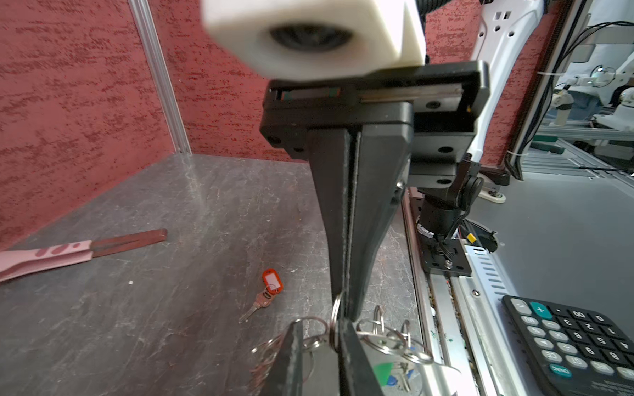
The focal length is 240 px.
<question>Which is farther out, pixel (87,233) or pixel (92,386)?</question>
<answer>pixel (87,233)</answer>
<question>How far from the camera would you say pixel (532,212) is?</question>
<answer>roughly 49.6 cm</answer>
<question>How far is pixel (543,107) from me, looking through this camera?</question>
<answer>roughly 55.0 cm</answer>
<question>Pixel (204,112) is how far from the camera?</question>
<answer>roughly 77.7 cm</answer>
